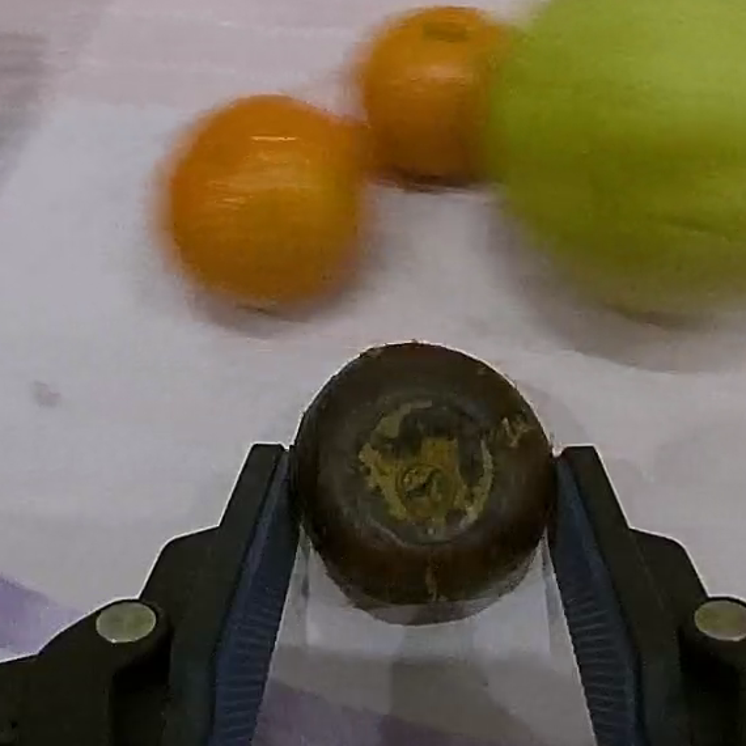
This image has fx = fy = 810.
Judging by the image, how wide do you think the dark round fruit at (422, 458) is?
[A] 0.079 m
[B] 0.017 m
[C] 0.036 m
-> [C] 0.036 m
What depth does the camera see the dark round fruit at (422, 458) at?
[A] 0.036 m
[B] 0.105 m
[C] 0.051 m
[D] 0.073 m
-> [B] 0.105 m
